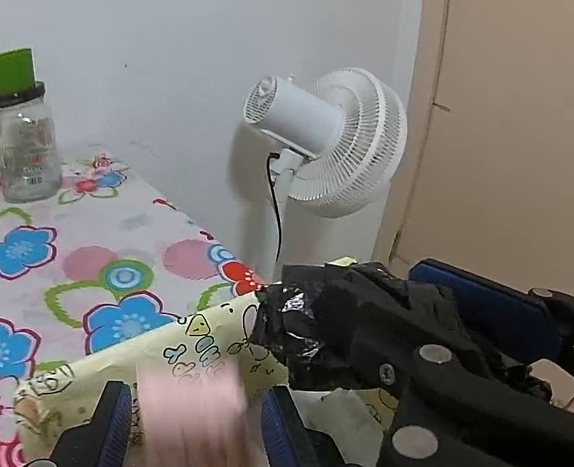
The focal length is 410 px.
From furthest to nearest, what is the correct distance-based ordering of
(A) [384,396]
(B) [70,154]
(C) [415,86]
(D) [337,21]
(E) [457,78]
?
(C) [415,86]
(E) [457,78]
(D) [337,21]
(B) [70,154]
(A) [384,396]

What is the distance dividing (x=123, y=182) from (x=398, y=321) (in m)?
0.466

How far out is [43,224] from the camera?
39.5 centimetres

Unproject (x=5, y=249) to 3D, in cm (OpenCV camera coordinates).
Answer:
(-28.5, 0.9, 35.2)

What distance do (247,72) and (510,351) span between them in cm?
74.2

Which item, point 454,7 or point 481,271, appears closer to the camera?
point 454,7

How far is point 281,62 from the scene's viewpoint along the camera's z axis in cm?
80.1

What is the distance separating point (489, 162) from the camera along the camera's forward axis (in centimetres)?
98.2

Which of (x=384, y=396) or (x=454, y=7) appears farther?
(x=454, y=7)

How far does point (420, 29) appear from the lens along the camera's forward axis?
1004 mm

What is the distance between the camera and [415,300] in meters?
0.116

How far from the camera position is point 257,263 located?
41.74 inches

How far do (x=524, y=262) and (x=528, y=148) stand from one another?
0.946 ft

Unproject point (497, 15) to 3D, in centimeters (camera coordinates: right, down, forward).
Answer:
(55.1, -54.1, 82.4)

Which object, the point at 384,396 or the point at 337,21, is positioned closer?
the point at 384,396

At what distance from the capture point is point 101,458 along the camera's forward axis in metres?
0.071

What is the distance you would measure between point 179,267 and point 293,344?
265 mm

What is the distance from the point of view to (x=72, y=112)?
552 mm

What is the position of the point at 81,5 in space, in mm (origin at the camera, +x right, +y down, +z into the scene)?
(-273, -348, 483)

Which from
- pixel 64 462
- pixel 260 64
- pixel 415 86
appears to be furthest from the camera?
pixel 415 86

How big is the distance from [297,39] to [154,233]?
0.591m

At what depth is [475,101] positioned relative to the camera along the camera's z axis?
0.960 m

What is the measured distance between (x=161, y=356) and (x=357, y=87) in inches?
25.23
